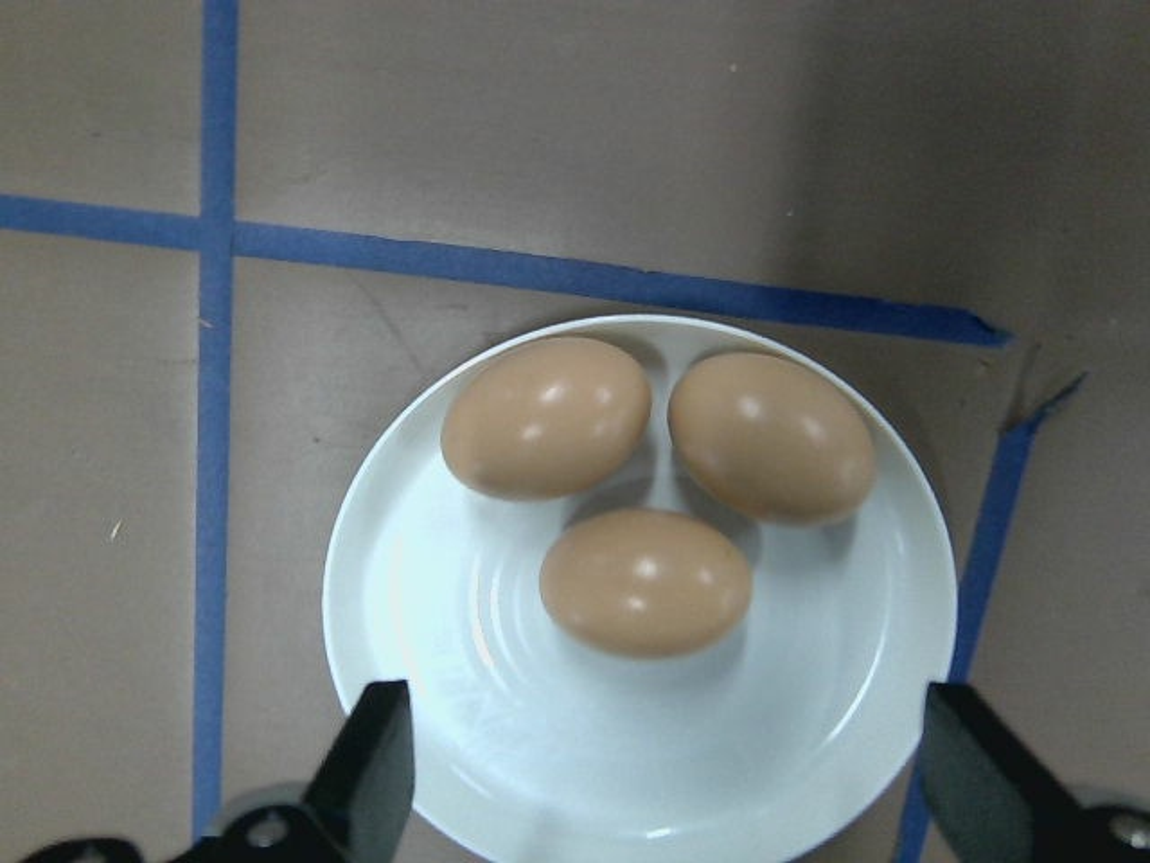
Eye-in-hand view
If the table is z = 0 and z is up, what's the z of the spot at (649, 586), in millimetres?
39
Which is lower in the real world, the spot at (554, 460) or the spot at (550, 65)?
spot at (550, 65)
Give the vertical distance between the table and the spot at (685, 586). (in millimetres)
38
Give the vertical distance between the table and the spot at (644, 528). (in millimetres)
33
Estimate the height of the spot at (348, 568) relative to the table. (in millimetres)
15
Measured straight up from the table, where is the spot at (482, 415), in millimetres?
34
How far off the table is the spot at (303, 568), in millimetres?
0
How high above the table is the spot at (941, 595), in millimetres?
16
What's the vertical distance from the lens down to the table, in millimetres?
239
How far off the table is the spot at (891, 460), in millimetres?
16
